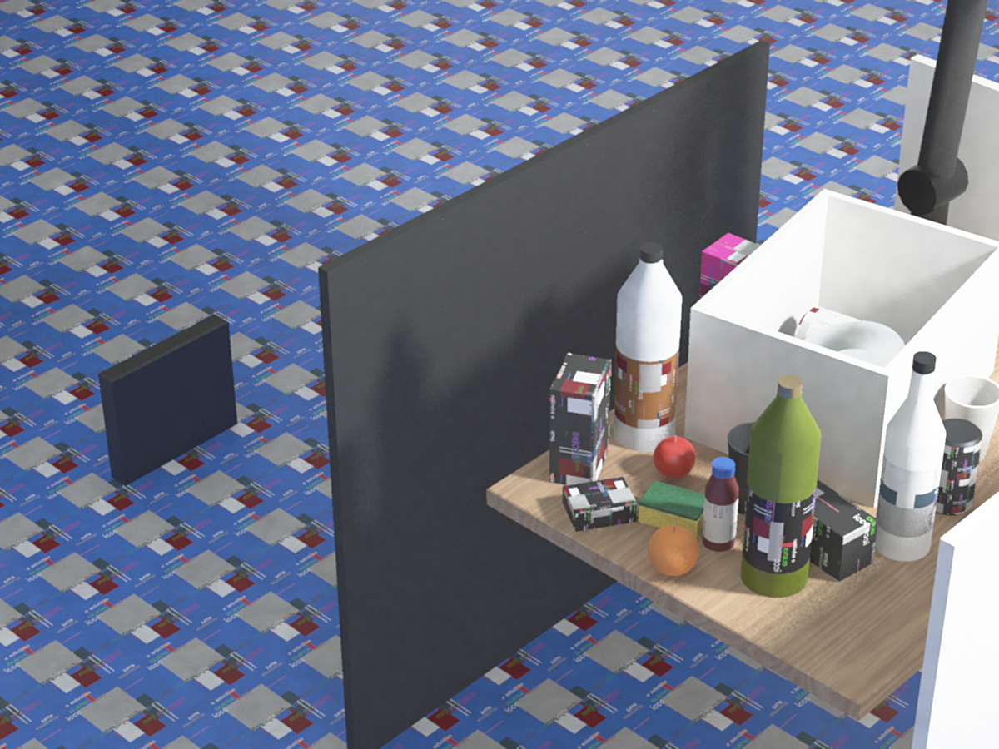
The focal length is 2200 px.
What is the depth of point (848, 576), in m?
2.899
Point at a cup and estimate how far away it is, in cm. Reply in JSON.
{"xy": [974, 404], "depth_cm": 312.1}
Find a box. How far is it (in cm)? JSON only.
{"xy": [599, 503], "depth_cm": 298.4}
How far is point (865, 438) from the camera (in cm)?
297.2
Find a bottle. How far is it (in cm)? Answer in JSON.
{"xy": [781, 494], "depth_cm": 277.2}
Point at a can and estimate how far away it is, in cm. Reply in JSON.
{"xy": [958, 467], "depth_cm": 295.7}
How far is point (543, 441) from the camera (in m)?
3.668
